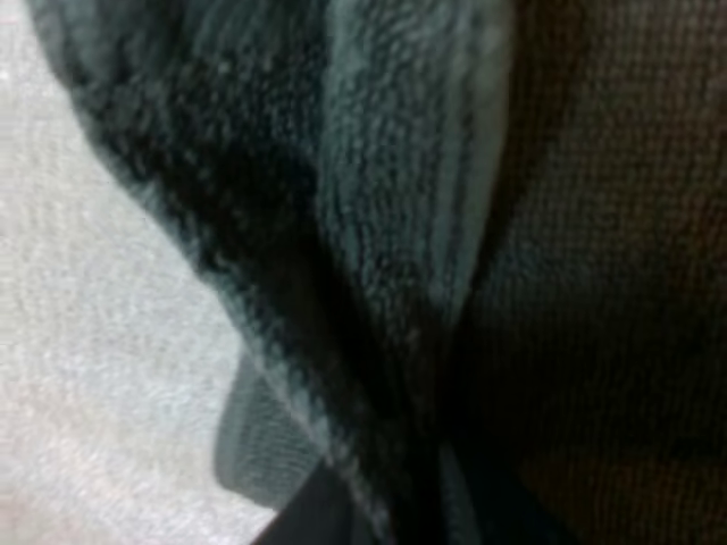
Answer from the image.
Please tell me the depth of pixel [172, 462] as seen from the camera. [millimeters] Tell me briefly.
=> 235 mm or so.
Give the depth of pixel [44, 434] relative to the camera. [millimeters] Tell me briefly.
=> Roughly 264 mm from the viewpoint.
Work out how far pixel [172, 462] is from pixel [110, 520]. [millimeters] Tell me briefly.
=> My estimate is 43 mm.
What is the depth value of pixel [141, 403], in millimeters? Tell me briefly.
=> That's 220 mm.
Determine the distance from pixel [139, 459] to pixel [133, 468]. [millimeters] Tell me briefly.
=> I'd say 6 mm.
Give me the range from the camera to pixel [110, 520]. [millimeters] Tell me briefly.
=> 254 mm from the camera.
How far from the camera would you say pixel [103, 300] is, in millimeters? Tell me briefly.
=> Around 237 mm.
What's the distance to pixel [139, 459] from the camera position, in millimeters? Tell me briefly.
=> Depth: 236 mm.
